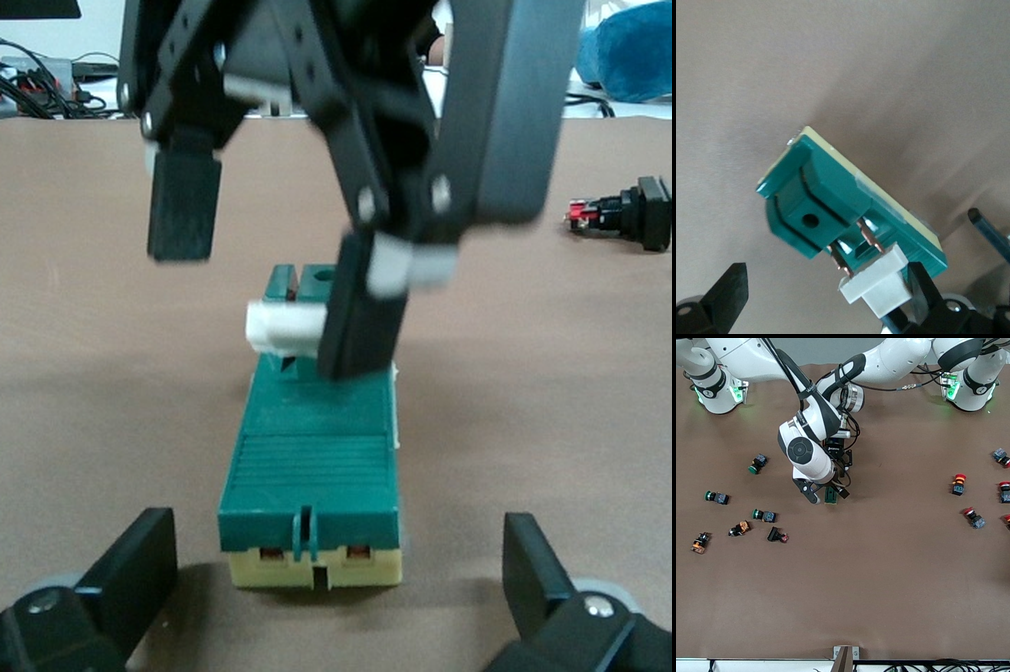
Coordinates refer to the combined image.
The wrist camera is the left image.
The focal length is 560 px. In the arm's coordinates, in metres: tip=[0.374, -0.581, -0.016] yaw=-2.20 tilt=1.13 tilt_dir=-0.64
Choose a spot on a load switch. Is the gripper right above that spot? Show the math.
Load switch: at (314, 462)
Where the gripper would land: (339, 544)
Gap right in the picture ~ -0.006 m
Gap up in the picture ~ -0.006 m, ignoring height (the point only appears above the landing spot because of the viewpoint)
Picture right, in the arm's axes = (cos(yaw), sin(yaw)) = (cos(-2.20), sin(-2.20)) = (-0.589, -0.808)
Picture up, in the arm's axes = (-sin(yaw), cos(yaw)) = (0.808, -0.589)
Move = gap right * picture right + gap up * picture up = -0.006 * (-0.589, -0.808) + (-0.006) * (0.808, -0.589) = (-0.001, 0.008) m
Target = tip + move = (0.374, -0.581) + (-0.001, 0.008) = (0.373, -0.573) m
Length of the move = sqrt((-0.001)**2 + 0.008**2) = 0.008 m
Lined up (within 0.02 m)? 0.008 < 0.02, so yes
